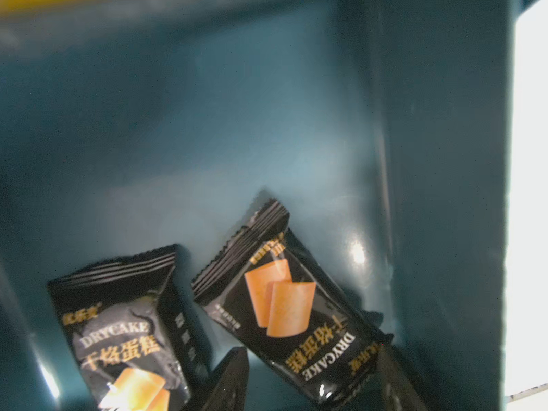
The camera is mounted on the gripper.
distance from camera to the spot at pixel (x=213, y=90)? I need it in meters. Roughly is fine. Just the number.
0.11

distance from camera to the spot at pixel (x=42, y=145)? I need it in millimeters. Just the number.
114

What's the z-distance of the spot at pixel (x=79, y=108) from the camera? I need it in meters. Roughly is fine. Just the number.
0.11

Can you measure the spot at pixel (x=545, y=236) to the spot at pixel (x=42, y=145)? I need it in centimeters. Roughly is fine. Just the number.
28

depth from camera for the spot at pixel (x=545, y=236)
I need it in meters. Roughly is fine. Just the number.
0.13

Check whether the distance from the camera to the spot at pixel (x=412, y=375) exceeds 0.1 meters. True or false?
False.

